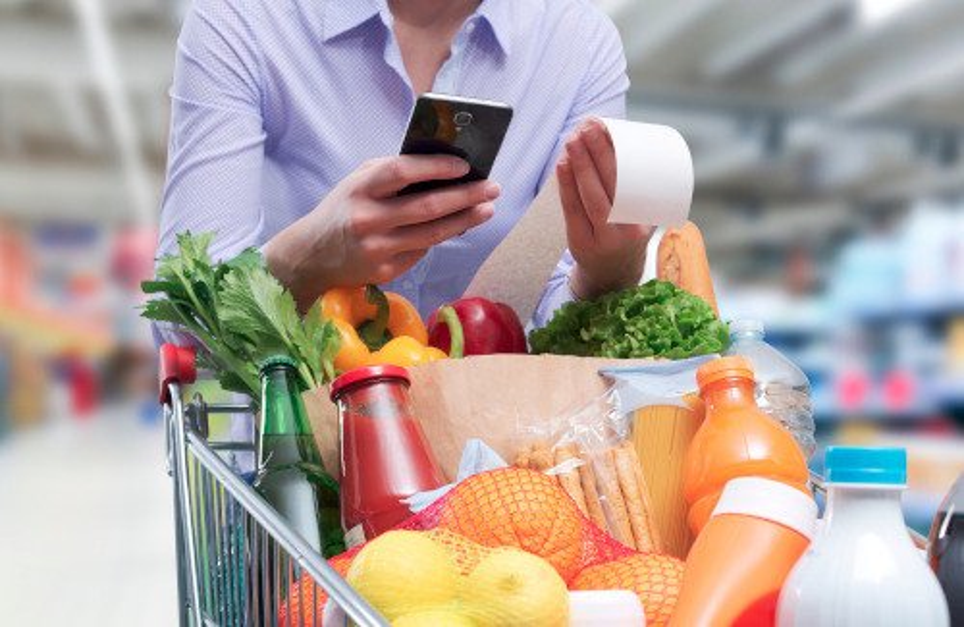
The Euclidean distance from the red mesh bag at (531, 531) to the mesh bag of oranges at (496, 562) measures 0.4 feet.
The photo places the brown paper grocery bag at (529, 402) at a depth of 4.9 feet.
